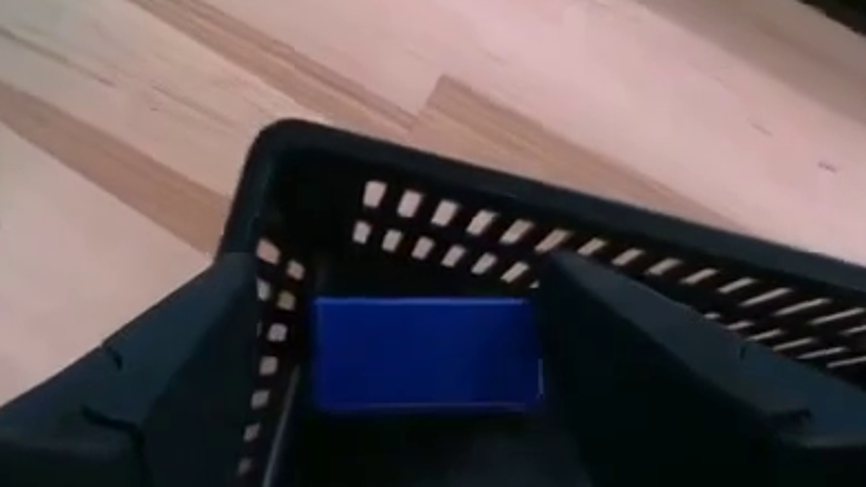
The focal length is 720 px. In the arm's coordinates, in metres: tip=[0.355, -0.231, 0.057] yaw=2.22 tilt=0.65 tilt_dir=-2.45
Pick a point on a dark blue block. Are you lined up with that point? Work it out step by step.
Dark blue block: pixel (410, 353)
Where the gripper would land if lowered straight down: (413, 277)
Error right in the picture: about -0.001 m
Error up in the picture: about -0.011 m
Picture right, in the arm's axes = (cos(yaw), sin(yaw)) = (cos(2.22), sin(2.22)) = (-0.605, 0.797)
Picture up, in the arm's axes = (-sin(yaw), cos(yaw)) = (-0.797, -0.605)
Move = error right * picture right + error up * picture up = -0.001 * (-0.605, 0.797) + (-0.011) * (-0.797, -0.605) = (0.009, 0.006) m
Goal = tip + move = (0.355, -0.231) + (0.009, 0.006) = (0.364, -0.225) m
Distance to move = sqrt(0.009^2 + 0.006^2) = 0.011 m
Lined up (within 0.02 m)? 0.011 < 0.02, so yes
